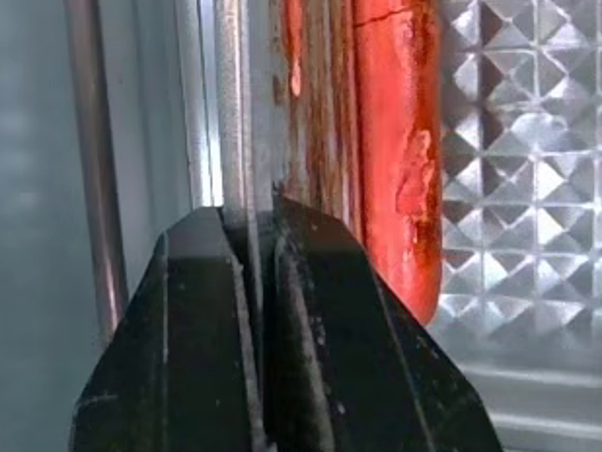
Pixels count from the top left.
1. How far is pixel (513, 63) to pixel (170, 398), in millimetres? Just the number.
205
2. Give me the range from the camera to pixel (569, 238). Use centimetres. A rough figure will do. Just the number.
25
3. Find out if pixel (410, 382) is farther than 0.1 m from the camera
no
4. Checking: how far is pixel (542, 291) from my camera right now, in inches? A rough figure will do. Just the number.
10
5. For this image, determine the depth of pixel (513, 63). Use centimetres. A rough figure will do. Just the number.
24
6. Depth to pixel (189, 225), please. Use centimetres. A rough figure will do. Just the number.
8
